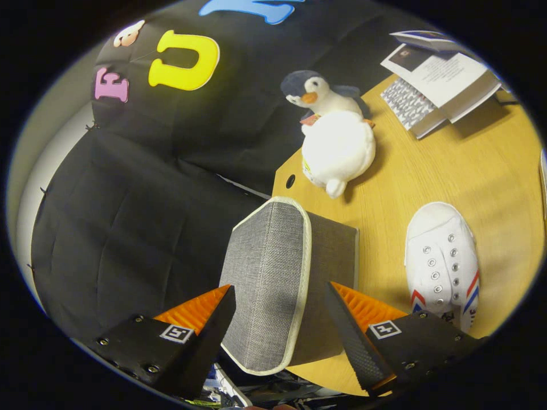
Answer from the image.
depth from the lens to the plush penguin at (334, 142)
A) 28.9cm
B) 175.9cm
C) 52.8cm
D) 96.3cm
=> A)
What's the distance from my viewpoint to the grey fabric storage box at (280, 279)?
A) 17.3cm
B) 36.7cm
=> A)
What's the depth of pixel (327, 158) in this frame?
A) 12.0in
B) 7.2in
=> A)
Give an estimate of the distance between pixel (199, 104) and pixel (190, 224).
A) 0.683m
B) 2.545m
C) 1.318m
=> A)
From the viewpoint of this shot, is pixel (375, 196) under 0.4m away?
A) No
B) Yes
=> B)
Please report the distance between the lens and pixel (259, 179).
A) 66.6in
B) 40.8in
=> B)
